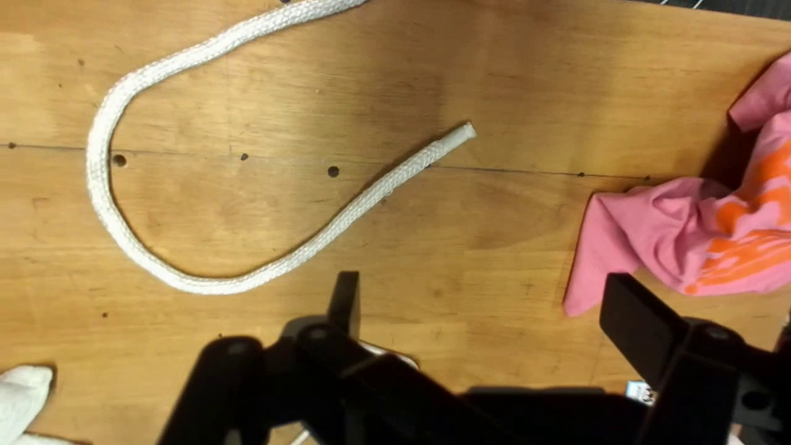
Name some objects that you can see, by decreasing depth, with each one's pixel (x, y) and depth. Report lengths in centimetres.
pink cloth: [697, 236]; 38.2 cm
white braided rope: [108, 115]; 32.7 cm

